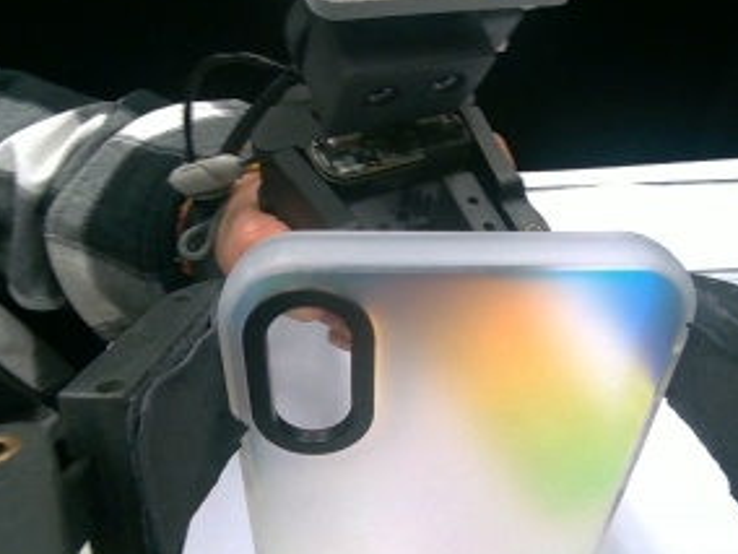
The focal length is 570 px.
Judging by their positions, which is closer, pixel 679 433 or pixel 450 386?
pixel 450 386

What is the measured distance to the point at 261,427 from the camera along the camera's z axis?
85mm

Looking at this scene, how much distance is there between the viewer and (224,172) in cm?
20.0

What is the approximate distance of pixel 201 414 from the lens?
0.254 feet

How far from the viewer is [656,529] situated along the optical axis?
0.762ft

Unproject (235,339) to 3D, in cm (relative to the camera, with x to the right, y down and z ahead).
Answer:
(-1.8, 0.8, 7.8)

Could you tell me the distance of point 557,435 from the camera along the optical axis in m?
0.086

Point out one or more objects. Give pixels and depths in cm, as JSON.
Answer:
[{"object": "translucent phone case", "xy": [466, 404], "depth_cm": 8.3}]

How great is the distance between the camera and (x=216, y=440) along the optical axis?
83mm

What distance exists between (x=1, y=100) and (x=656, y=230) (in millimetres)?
429

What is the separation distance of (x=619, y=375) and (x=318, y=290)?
0.151 ft

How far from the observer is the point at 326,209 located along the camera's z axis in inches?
6.09

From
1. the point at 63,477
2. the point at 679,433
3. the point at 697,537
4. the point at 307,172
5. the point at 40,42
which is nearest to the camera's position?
the point at 63,477

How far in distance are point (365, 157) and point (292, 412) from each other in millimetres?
90

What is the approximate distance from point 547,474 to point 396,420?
2.8 cm

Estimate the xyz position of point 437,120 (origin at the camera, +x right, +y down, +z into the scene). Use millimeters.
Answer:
(20, -46, 165)

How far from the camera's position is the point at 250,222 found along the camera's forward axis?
185mm

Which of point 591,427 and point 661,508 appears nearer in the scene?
point 591,427
